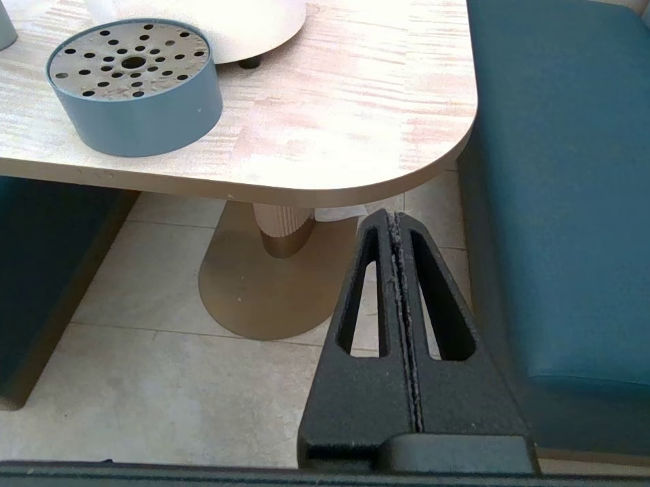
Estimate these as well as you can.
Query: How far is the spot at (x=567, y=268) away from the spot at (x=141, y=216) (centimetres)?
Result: about 113.4 cm
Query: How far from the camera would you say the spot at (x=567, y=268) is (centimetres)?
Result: about 60.3 cm
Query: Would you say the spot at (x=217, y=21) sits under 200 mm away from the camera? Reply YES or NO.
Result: NO
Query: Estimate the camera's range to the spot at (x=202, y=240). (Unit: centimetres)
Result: about 123.9 cm
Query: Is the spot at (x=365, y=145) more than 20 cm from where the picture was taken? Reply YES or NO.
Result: YES
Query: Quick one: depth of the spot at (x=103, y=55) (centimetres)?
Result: about 33.2 cm
